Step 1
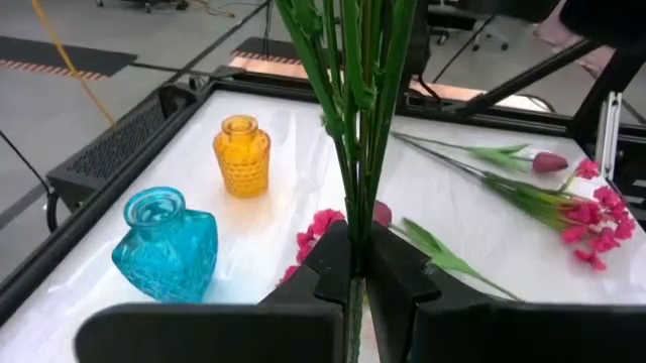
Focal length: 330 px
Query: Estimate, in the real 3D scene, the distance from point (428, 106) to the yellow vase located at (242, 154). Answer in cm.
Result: 42.5
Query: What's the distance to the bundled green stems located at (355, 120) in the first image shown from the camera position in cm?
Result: 8.3
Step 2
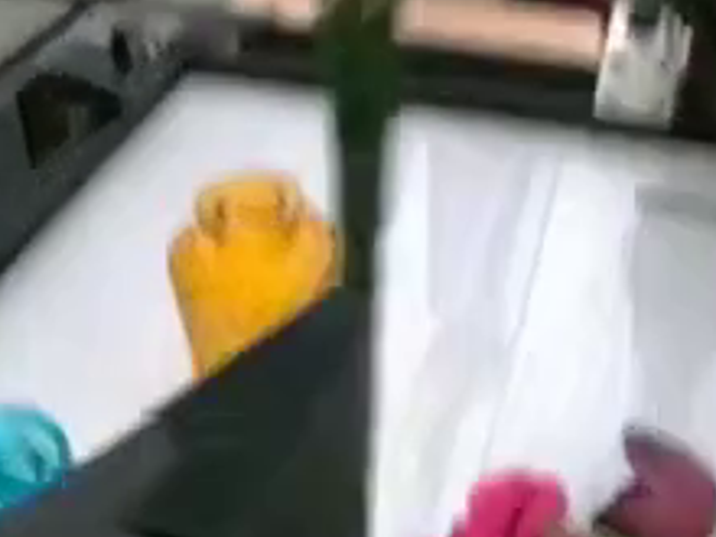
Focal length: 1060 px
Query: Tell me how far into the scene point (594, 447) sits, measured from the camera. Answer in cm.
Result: 47.8
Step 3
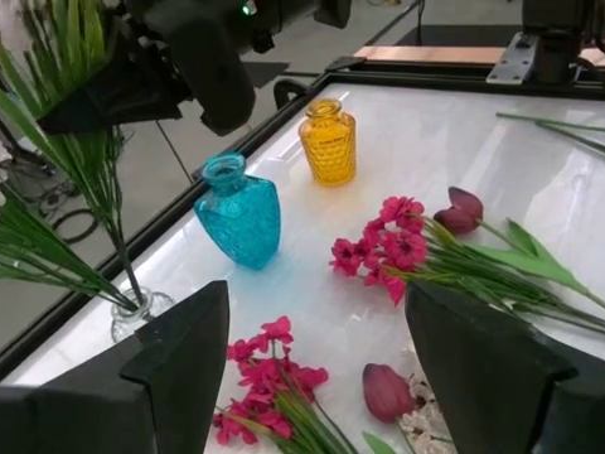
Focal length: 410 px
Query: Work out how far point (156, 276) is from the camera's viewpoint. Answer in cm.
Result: 49.6
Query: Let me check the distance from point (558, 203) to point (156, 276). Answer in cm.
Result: 47.3
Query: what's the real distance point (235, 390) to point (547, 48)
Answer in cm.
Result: 62.2
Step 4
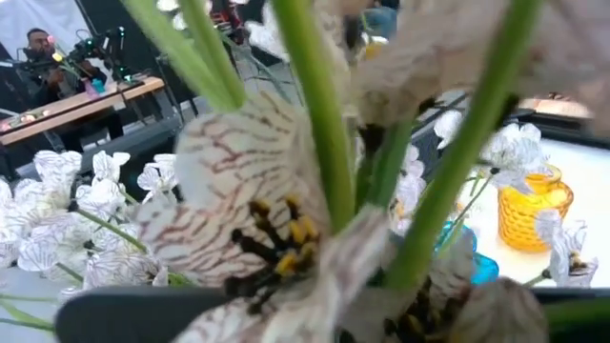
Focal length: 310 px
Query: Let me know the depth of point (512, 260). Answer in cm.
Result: 38.7
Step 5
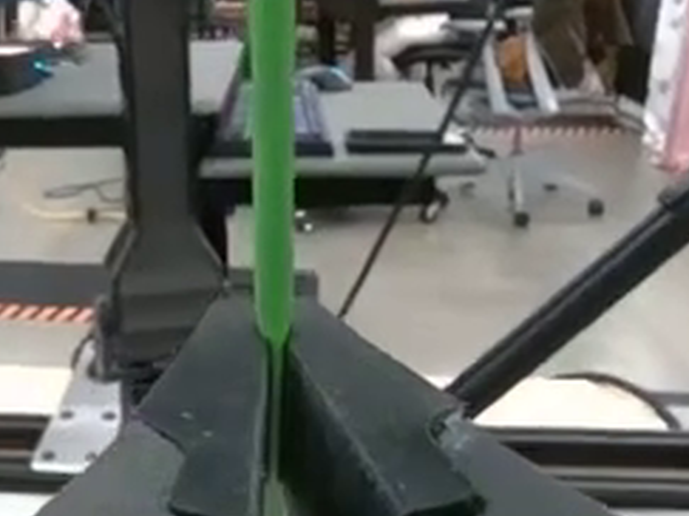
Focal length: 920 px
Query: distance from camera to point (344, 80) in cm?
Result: 162.5
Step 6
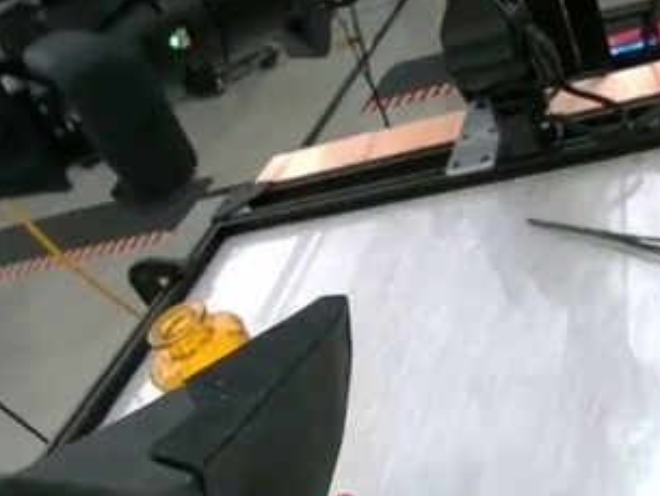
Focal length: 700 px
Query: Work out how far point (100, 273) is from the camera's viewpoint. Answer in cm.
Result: 314.4
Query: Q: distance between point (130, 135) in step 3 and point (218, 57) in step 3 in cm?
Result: 317.4
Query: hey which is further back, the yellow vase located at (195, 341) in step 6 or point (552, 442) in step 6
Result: yellow vase located at (195, 341) in step 6
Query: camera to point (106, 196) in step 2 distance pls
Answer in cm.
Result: 64.5
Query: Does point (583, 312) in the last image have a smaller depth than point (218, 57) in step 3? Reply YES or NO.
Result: NO.
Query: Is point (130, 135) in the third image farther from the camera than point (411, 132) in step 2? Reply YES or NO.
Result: YES.
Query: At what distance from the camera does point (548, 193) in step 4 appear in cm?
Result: 35.3
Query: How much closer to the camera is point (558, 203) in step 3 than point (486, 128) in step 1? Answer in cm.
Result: 19.5
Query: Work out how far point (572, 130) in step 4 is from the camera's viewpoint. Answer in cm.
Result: 57.1
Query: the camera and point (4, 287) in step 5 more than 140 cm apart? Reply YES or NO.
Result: YES.
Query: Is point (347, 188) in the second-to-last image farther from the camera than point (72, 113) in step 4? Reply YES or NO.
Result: NO.
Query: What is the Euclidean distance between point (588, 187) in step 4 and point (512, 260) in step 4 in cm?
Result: 20.0
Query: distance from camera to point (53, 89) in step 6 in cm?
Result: 26.8
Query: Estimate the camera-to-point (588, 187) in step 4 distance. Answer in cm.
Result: 46.0
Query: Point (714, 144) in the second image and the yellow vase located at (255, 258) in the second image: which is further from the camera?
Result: point (714, 144) in the second image
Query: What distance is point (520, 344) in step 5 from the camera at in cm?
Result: 60.2
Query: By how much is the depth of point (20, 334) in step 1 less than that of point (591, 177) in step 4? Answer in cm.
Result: 16.5
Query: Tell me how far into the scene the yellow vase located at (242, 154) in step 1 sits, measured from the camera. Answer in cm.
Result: 42.4
